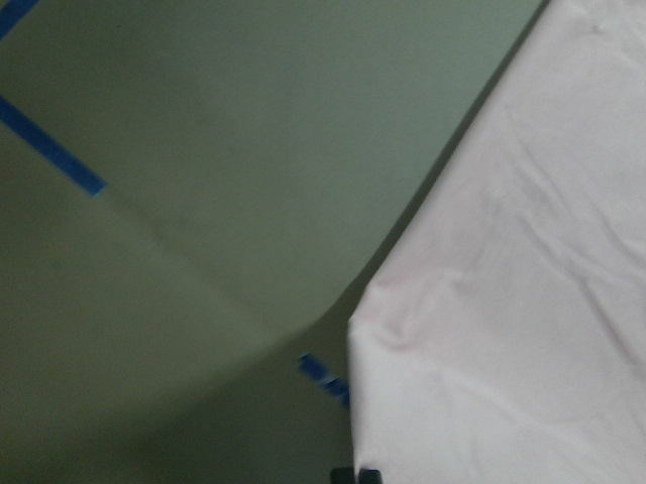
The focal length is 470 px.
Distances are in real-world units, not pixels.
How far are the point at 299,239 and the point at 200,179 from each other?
6.4cm

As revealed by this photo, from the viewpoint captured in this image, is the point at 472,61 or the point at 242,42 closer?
the point at 242,42

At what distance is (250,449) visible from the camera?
10.53 inches

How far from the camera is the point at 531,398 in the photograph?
0.966ft

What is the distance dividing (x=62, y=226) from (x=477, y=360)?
249 millimetres

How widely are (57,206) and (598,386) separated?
34.2 centimetres

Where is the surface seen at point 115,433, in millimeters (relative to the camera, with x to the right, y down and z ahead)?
(-113, 103, 255)

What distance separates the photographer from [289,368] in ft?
0.883

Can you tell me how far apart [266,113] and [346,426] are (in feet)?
0.614

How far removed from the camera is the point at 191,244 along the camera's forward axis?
0.846 feet

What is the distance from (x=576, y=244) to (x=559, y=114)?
3.26 inches

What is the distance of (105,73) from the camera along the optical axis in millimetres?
248

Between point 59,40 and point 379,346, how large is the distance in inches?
9.37

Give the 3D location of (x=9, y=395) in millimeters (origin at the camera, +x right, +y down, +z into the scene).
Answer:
(-165, 79, 245)

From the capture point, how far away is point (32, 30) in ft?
0.789

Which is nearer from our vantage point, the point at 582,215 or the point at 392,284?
the point at 392,284

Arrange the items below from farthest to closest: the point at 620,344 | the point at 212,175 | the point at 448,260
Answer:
the point at 620,344 → the point at 448,260 → the point at 212,175

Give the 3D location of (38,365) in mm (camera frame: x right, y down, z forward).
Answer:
(-150, 64, 247)

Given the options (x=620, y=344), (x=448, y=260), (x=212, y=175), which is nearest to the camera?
(x=212, y=175)

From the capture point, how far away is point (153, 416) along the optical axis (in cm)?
25.8

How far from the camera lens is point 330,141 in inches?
10.69

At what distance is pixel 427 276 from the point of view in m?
0.280

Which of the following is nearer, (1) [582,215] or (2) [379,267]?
(2) [379,267]
